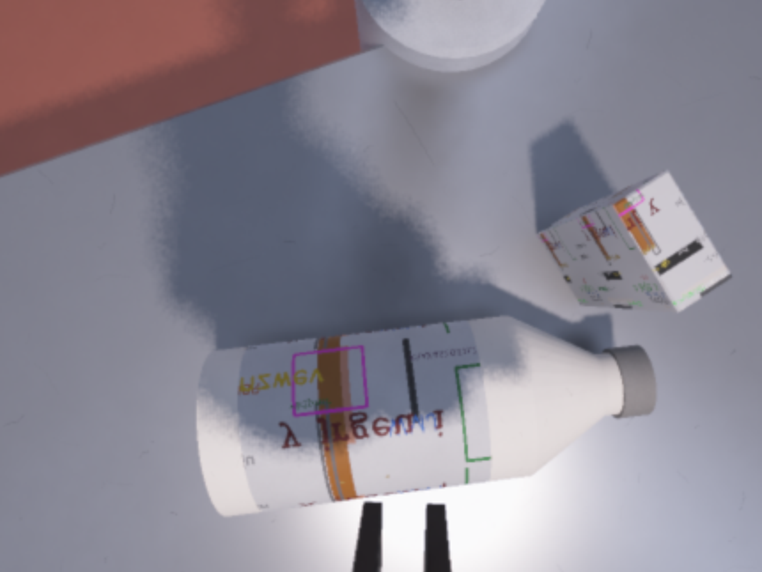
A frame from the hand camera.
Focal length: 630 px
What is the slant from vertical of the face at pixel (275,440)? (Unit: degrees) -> 88
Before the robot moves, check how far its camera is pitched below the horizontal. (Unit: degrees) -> 89
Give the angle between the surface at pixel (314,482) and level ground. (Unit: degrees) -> 33
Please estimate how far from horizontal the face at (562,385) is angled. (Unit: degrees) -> 34
